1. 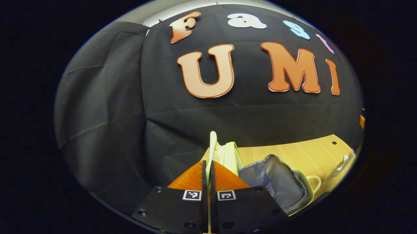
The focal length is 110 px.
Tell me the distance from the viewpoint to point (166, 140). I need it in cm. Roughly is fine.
about 67 cm
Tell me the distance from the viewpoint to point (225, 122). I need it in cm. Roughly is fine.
about 59 cm
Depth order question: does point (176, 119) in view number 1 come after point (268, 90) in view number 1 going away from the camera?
yep
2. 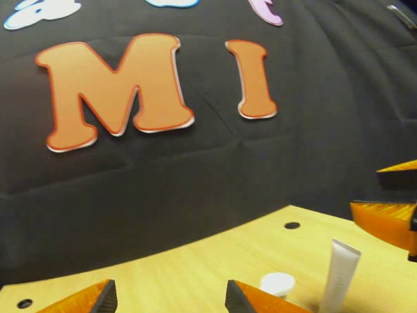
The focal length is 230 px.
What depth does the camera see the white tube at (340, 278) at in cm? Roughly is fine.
about 23 cm
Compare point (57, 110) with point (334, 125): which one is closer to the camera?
point (57, 110)
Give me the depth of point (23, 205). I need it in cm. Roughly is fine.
about 40 cm
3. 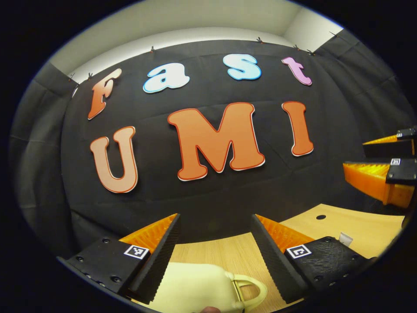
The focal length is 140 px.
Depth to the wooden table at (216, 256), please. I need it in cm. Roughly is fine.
about 45 cm
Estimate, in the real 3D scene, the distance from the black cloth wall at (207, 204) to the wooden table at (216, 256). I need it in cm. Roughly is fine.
about 28 cm
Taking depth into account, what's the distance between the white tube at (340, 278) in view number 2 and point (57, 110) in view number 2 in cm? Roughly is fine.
about 65 cm
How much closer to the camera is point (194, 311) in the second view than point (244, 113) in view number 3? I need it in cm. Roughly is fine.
24 cm
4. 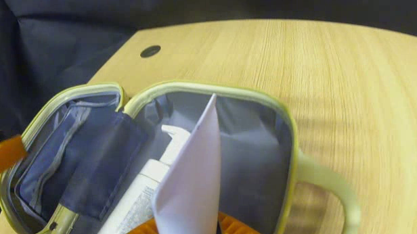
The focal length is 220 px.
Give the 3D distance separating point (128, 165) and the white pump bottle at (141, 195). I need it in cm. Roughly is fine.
about 6 cm
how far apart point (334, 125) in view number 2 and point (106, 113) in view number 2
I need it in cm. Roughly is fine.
about 93 cm
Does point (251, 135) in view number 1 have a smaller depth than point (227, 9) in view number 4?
nope
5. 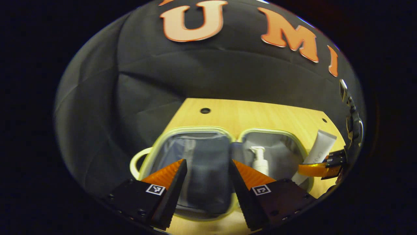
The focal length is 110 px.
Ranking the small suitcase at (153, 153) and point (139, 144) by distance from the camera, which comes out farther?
point (139, 144)
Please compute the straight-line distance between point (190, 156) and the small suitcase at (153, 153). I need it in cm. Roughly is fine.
about 11 cm
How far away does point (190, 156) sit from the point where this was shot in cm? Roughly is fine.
about 29 cm
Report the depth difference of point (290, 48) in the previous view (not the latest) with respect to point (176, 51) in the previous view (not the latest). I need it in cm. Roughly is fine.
about -8 cm
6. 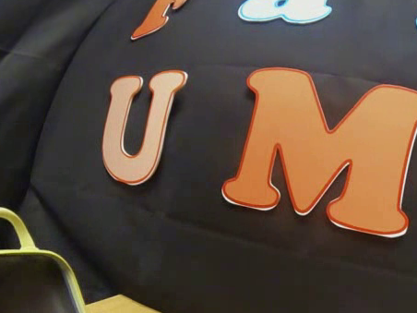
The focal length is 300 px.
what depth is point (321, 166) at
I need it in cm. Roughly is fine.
about 48 cm
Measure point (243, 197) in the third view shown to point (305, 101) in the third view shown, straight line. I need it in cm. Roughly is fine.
about 69 cm
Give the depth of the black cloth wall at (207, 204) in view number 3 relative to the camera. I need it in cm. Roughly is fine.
about 57 cm
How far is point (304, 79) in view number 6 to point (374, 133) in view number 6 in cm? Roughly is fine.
about 18 cm
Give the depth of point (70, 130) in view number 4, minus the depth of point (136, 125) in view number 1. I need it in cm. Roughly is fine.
-29 cm
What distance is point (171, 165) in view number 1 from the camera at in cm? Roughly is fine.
about 67 cm
